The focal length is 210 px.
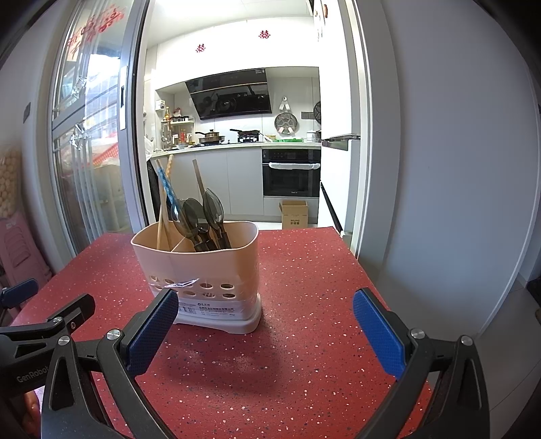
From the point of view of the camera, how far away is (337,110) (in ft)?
2.073

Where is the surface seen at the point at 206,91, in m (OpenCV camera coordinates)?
(-0.667, -1.583, 1.912)

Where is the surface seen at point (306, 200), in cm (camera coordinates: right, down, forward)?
(38.9, -28.4, 192.5)

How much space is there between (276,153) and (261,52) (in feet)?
3.476

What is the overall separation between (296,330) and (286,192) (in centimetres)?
174.6

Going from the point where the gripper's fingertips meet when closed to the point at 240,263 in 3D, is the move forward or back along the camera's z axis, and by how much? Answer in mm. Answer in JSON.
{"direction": "forward", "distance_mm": 80}

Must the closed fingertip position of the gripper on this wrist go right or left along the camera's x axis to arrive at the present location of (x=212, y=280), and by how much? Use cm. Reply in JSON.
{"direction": "left", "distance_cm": 5.9}

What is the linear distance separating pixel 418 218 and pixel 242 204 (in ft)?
5.839

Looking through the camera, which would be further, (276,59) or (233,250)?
(276,59)

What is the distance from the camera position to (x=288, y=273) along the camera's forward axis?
1.244 feet

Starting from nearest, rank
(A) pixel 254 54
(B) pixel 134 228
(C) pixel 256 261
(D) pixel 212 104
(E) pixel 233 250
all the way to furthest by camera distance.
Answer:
(E) pixel 233 250
(C) pixel 256 261
(B) pixel 134 228
(A) pixel 254 54
(D) pixel 212 104

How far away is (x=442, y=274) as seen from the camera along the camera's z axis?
399 mm

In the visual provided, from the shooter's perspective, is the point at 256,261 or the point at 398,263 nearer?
the point at 256,261

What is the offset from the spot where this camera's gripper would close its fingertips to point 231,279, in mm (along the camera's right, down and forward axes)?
(-37, 16, 88)

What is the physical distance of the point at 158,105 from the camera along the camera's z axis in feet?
6.036

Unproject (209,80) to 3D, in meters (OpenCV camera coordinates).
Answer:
(-0.582, -1.554, 1.680)

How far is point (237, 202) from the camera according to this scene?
2044 mm

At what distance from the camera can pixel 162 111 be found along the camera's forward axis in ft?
6.329

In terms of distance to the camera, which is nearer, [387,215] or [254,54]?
[387,215]

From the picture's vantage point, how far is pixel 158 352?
212 millimetres

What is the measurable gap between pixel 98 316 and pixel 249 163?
179.5 centimetres

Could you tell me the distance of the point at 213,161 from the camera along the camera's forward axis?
1.904 m

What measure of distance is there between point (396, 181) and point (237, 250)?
0.358 meters

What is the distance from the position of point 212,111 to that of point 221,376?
2.550 m

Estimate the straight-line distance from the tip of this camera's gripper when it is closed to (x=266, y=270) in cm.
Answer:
26.3

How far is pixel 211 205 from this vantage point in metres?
0.259

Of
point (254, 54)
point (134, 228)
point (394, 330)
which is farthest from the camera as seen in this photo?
point (254, 54)
